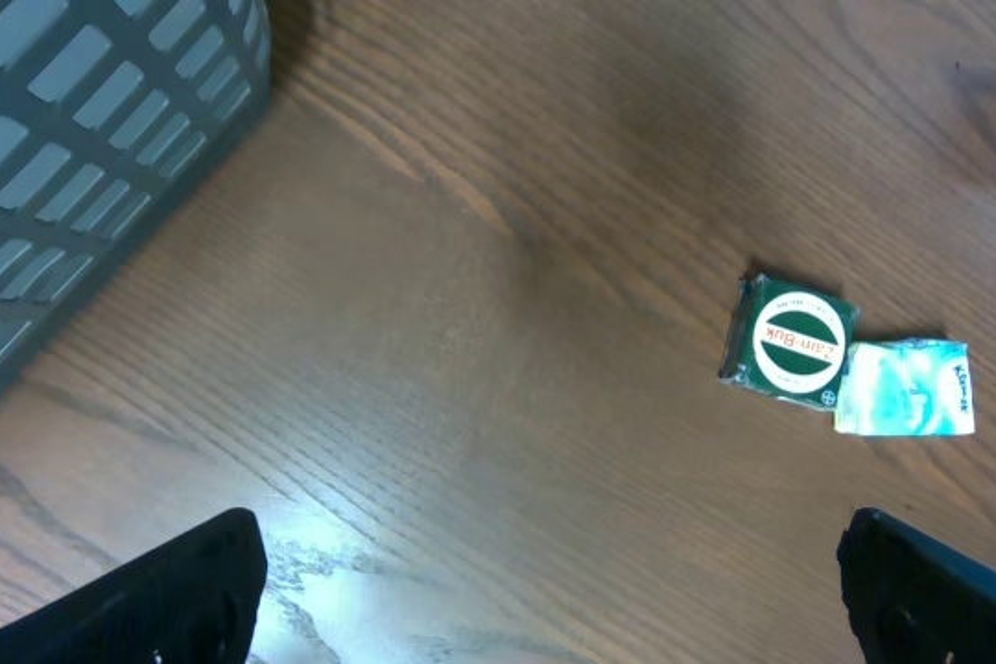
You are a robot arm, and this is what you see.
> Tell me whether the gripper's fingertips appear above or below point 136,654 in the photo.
above
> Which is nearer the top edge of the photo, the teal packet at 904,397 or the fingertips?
the teal packet at 904,397
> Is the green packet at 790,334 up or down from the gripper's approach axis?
down
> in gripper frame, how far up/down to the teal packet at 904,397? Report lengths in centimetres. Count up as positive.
-10.6
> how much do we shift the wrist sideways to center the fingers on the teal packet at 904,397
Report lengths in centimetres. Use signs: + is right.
+20.0
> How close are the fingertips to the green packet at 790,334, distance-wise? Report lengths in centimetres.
27.4
